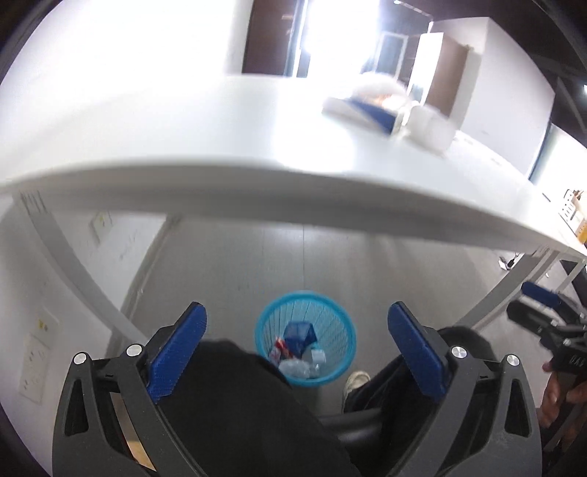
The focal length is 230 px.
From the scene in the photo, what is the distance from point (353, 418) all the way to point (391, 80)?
544 mm

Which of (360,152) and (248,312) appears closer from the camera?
(360,152)

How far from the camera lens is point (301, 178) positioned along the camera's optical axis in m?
0.135

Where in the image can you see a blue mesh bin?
(336, 319)

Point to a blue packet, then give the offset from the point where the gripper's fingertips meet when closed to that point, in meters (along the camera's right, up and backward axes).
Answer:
(300,332), offset (0.012, -0.236, -0.512)

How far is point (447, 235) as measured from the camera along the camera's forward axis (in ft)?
0.572

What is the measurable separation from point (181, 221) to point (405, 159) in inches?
45.72

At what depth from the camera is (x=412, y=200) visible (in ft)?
0.482

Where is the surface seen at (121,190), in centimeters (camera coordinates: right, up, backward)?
(-13.2, 3.9, -12.9)

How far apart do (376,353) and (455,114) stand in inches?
101.17

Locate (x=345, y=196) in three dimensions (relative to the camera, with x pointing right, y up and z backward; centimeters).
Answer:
(3.3, 3.1, -14.6)

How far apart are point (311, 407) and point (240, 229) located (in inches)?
34.48

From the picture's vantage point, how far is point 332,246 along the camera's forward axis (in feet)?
3.753

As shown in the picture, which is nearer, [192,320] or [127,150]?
[192,320]

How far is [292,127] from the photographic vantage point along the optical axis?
19.3 cm

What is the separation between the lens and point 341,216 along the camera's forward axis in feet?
0.520

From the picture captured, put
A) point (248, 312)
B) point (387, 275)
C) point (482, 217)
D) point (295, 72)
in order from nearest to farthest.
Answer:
point (482, 217) → point (248, 312) → point (387, 275) → point (295, 72)

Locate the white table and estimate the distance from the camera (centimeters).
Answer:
(183, 147), 13.4 centimeters

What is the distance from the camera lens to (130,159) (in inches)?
4.56

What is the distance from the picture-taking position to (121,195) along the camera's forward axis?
0.131 metres
